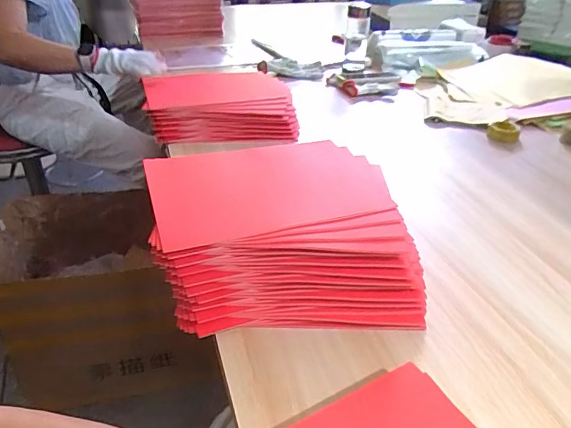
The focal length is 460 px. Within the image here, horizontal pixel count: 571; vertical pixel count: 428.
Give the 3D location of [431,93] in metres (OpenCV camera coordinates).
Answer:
(0.389, -0.321, 1.228)

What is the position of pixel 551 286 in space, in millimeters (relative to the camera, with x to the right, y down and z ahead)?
(349, 95, 604)

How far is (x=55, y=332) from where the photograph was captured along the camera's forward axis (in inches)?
44.89

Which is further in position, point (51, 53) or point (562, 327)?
point (51, 53)

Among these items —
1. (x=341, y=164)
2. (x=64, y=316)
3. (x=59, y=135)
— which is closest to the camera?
(x=341, y=164)

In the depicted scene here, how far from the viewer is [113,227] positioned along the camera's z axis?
137.0 centimetres

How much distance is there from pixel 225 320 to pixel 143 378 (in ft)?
2.813

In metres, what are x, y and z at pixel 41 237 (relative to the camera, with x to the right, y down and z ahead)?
(-0.711, 0.068, 1.342)

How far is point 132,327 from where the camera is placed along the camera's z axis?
1.183 metres

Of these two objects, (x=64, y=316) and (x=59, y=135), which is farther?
(x=59, y=135)

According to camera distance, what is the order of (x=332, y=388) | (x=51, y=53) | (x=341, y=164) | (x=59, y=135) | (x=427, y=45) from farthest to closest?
(x=427, y=45) → (x=59, y=135) → (x=51, y=53) → (x=341, y=164) → (x=332, y=388)

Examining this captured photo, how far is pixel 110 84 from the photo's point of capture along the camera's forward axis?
1446mm

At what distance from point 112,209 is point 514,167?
1.064m

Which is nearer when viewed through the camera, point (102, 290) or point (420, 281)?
point (420, 281)

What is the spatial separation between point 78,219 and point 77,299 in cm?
33.3

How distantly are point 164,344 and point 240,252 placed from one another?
811mm

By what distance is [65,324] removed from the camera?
113.7cm

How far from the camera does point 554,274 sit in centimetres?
62.5

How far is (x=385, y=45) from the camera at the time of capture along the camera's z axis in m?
1.385

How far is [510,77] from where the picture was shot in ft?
4.390

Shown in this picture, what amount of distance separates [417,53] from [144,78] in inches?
32.49

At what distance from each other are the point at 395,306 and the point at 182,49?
1311 millimetres

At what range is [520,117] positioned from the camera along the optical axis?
3.562ft
